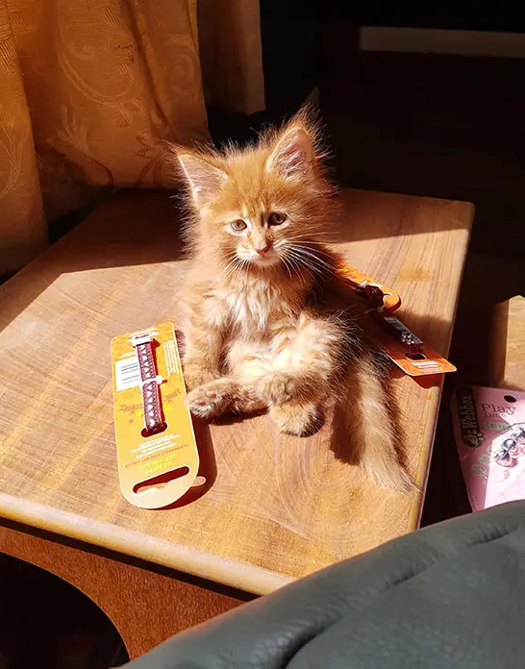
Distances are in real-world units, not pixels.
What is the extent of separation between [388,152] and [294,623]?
85.2 inches

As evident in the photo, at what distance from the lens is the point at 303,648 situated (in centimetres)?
30

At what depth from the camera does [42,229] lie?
1.05 meters

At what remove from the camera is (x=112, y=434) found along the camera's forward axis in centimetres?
73

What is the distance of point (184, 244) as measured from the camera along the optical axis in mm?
1055

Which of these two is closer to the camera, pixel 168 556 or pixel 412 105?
pixel 168 556

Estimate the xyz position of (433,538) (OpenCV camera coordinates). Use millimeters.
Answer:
(86, 103, 342)

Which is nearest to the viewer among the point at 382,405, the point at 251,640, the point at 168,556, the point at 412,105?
the point at 251,640

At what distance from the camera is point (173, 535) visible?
2.03 feet

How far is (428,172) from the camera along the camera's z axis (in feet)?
7.16

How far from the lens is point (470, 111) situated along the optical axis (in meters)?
2.54

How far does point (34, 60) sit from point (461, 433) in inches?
32.0

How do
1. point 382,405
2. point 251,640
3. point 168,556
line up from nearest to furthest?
point 251,640 → point 168,556 → point 382,405

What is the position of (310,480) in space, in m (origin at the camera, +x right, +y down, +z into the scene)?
(0.05, 0.14, 0.67)

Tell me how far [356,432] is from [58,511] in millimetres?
304

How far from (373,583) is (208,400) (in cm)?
42

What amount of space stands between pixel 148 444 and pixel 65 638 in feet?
1.62

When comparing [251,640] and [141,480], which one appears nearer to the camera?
[251,640]

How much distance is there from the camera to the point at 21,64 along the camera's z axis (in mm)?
1000

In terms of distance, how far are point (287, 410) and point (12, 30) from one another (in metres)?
0.66

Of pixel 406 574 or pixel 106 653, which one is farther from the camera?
pixel 106 653

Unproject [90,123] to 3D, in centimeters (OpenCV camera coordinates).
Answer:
(-27, -33, 105)

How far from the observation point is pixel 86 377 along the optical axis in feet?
2.63
